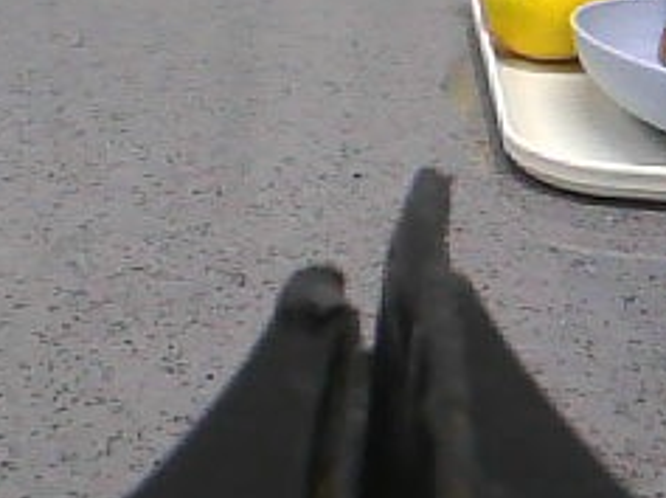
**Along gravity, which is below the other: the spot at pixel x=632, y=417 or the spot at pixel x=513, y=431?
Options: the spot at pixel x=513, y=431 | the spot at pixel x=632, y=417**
the spot at pixel x=632, y=417

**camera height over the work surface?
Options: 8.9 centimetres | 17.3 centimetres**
17.3 centimetres

